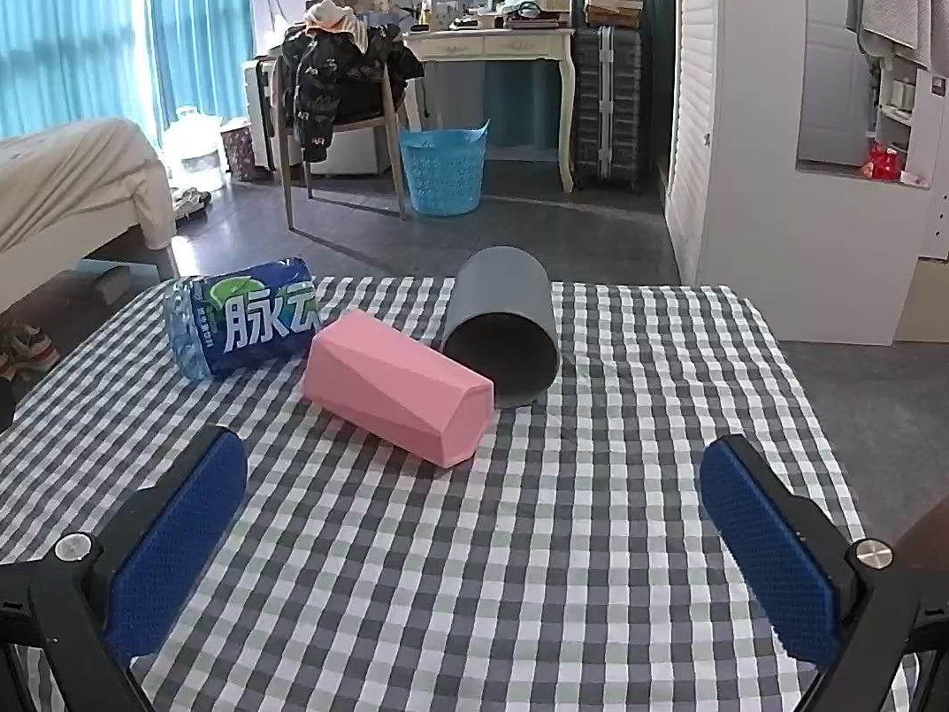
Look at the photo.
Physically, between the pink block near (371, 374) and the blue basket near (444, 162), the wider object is the blue basket.
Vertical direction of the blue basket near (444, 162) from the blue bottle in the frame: up
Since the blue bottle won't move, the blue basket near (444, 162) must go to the left in the image to meet it.
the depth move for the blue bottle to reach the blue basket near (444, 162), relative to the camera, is farther
